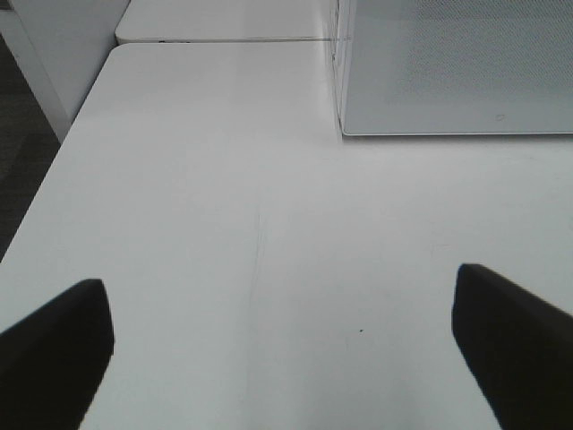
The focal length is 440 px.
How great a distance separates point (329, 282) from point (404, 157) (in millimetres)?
196

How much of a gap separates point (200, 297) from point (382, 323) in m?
0.167

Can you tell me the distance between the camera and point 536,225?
0.457 meters

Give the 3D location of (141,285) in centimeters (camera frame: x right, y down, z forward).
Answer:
(-13.8, 8.6, 42.6)

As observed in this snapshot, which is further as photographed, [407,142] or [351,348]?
[407,142]

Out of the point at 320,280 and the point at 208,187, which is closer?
the point at 320,280

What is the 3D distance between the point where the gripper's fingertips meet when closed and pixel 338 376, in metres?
0.272

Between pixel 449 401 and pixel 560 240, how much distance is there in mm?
210

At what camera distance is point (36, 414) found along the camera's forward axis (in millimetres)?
87

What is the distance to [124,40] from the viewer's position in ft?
2.397

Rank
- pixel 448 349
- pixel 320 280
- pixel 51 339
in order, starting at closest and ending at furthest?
1. pixel 51 339
2. pixel 448 349
3. pixel 320 280

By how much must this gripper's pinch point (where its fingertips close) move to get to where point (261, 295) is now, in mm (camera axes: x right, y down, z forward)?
(-21, 62, 293)

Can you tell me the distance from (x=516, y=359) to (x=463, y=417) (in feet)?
0.961

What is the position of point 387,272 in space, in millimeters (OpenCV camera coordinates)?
(99, 74, 426)

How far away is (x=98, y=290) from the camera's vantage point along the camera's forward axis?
0.376ft

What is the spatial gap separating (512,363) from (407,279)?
33.5 centimetres

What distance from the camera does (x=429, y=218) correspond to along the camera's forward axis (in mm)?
468

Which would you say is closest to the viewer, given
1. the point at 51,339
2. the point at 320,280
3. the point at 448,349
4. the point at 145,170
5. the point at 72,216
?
the point at 51,339

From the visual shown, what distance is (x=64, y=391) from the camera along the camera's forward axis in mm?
97

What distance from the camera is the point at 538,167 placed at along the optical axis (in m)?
0.511

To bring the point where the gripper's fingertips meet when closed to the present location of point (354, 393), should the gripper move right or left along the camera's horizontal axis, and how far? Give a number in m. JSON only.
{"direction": "right", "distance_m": 0.056}

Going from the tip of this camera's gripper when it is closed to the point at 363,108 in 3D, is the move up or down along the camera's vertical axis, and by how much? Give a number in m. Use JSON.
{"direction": "up", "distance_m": 0.130}

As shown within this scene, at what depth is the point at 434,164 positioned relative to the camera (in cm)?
51.9

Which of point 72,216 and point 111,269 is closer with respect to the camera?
point 111,269

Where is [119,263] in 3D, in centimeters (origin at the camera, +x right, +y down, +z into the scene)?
(-16.5, 6.8, 44.3)

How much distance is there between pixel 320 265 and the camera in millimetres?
433

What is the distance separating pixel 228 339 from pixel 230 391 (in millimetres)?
43
